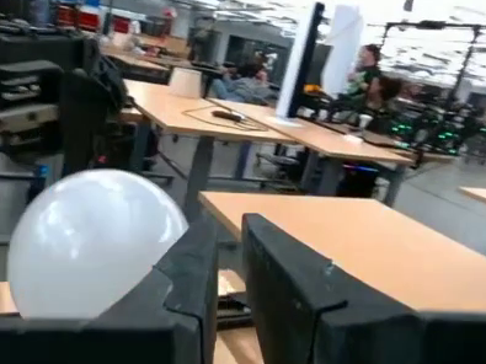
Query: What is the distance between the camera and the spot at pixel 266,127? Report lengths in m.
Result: 2.459
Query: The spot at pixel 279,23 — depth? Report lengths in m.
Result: 4.916
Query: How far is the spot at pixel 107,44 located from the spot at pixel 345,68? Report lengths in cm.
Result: 247.9
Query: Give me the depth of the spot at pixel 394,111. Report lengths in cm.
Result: 350.6
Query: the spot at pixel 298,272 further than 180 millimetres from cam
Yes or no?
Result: No
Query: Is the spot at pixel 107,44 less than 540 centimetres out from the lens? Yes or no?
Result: Yes
